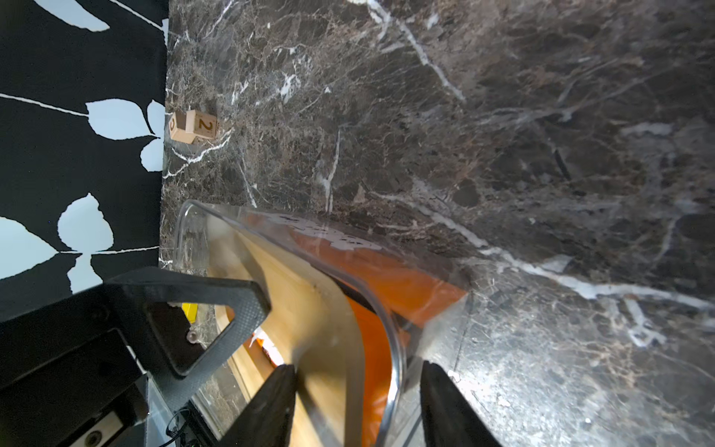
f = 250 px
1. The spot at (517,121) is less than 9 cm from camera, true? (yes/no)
no
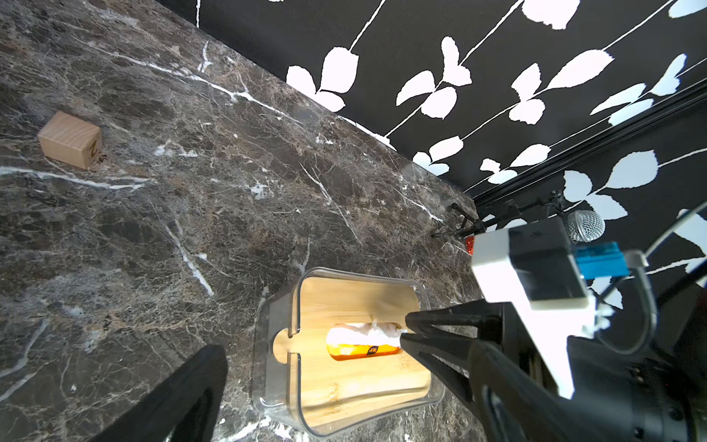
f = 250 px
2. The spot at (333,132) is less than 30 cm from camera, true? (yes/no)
no
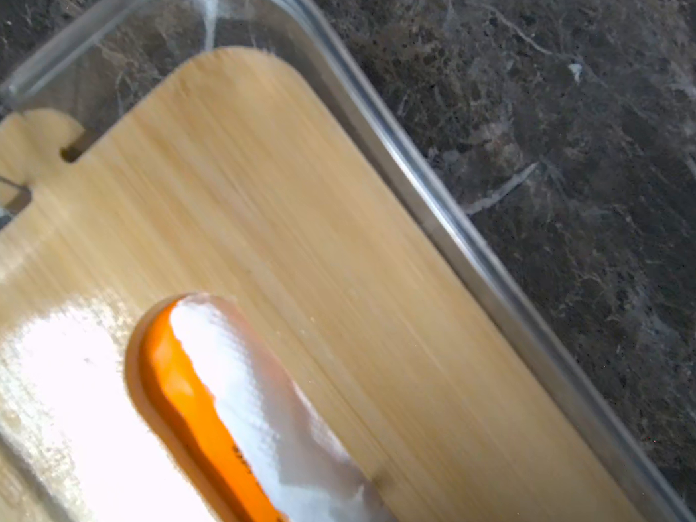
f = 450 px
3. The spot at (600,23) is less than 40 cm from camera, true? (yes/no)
yes
